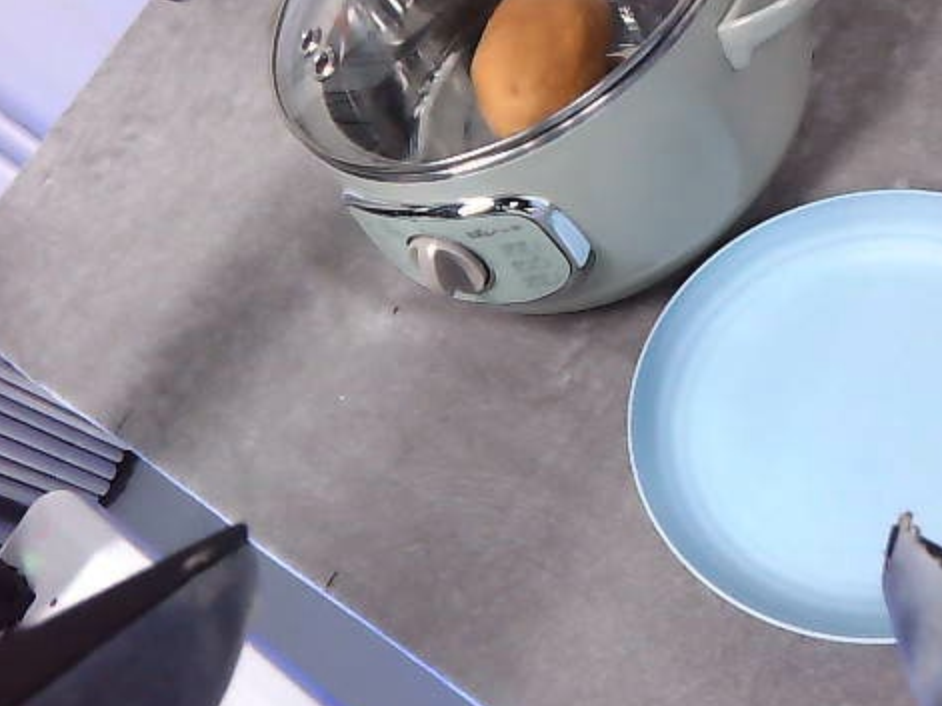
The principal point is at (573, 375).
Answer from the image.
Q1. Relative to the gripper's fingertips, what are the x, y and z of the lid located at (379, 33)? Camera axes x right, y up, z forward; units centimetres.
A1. (-10.1, 20.4, 33.6)

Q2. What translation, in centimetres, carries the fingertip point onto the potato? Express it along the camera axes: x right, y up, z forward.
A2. (-1.5, 18.2, 29.6)

